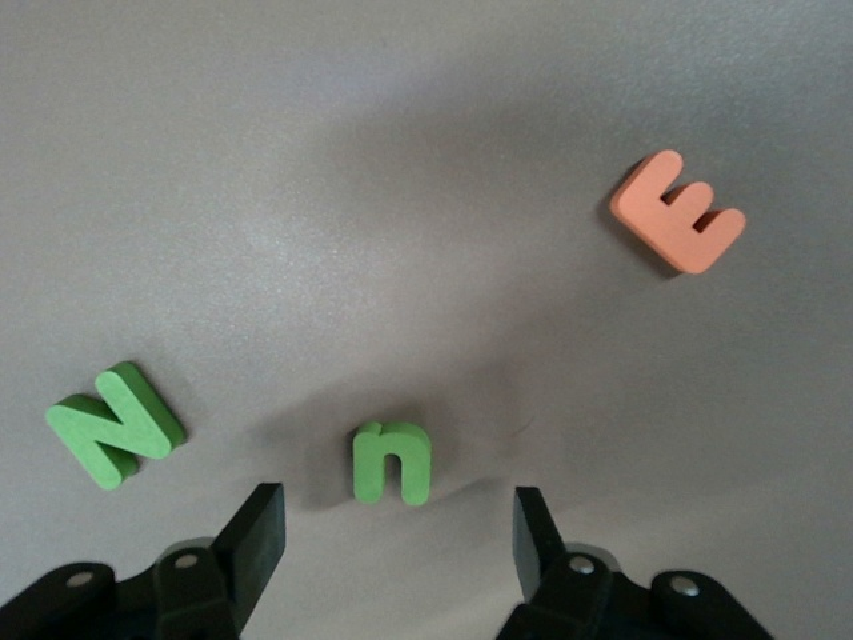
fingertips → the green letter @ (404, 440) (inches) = 1.2
